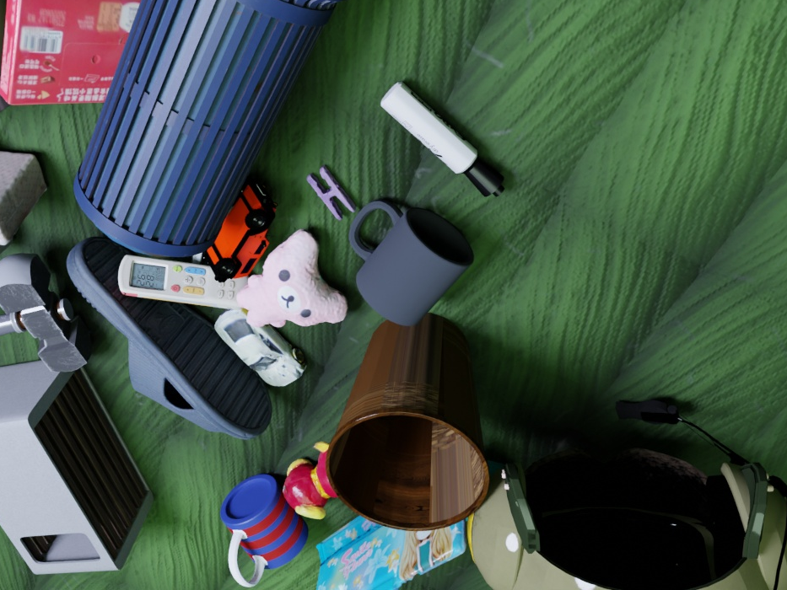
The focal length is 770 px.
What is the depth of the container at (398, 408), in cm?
69.7
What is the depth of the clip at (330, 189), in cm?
69.0
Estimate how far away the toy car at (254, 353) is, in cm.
78.5
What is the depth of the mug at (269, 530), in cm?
87.6
